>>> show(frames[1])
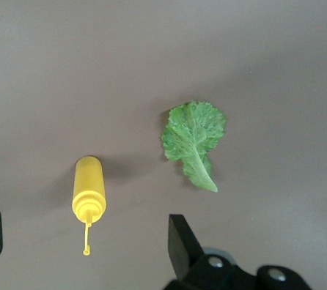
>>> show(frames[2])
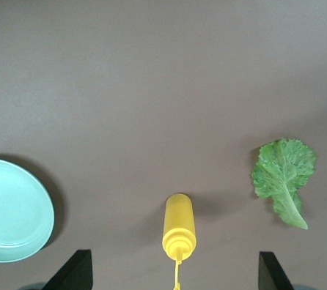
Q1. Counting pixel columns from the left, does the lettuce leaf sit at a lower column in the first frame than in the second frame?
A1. yes

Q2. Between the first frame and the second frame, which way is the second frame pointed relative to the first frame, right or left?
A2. left

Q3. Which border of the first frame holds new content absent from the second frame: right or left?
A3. right

